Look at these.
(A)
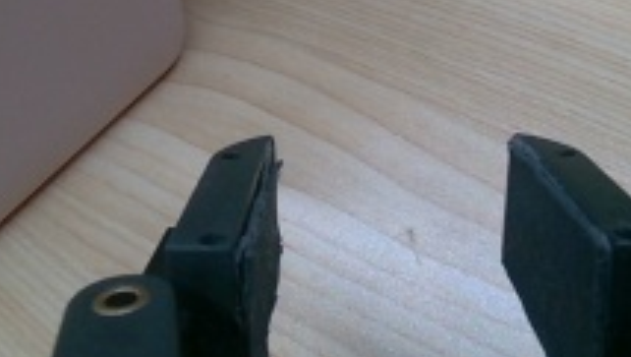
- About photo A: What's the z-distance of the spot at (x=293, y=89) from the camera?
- 189 millimeters
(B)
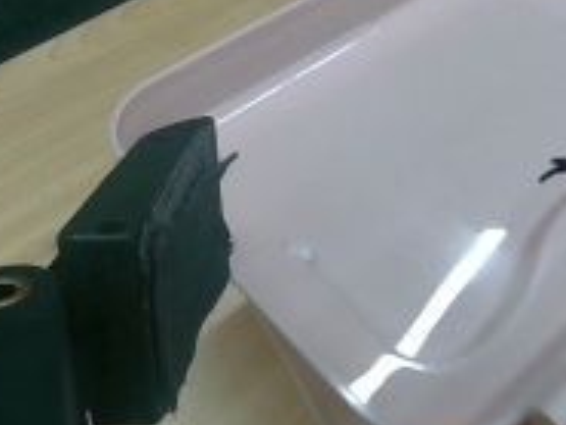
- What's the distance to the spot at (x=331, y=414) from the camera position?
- 268 millimeters
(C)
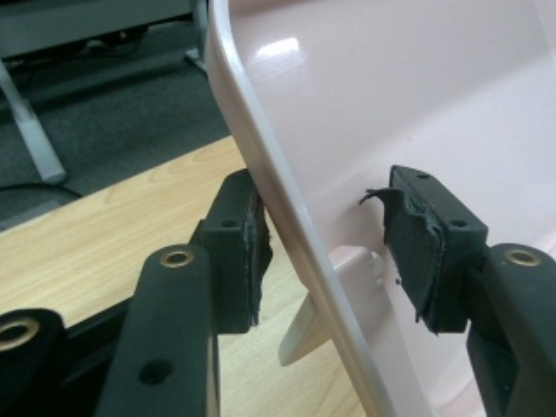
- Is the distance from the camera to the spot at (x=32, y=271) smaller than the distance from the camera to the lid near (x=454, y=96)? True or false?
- False
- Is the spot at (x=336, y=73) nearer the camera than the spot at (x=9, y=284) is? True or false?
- True
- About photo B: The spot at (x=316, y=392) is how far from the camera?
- 271 millimeters
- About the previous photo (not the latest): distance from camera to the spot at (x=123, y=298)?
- 77 millimeters
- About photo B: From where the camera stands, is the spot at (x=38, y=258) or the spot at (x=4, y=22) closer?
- The spot at (x=38, y=258)
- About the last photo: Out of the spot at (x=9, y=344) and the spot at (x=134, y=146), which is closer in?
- The spot at (x=9, y=344)
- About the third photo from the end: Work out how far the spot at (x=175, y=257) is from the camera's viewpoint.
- 72 millimeters
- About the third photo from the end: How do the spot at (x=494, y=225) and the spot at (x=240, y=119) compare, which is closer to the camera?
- The spot at (x=494, y=225)
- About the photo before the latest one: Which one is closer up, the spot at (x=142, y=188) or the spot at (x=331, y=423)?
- The spot at (x=142, y=188)
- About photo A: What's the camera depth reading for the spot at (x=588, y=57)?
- 183 millimeters
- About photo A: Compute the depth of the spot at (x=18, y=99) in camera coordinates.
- 155 millimeters
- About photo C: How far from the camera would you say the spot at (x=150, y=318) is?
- 61 millimeters
